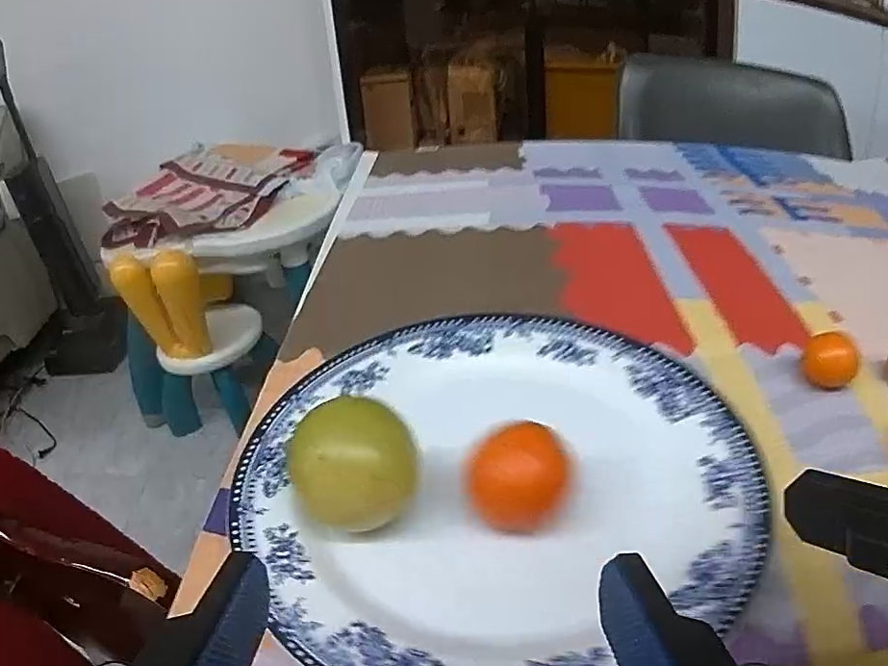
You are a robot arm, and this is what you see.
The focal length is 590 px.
Held up at the same distance, which would hide a larger area of the wall behind it, the green fruit located at x=352, y=461 or the blue-patterned plate located at x=448, y=622?

the blue-patterned plate

Should the robot plan a narrower path for the green fruit located at x=352, y=461 than for the blue-patterned plate located at x=448, y=622?

yes

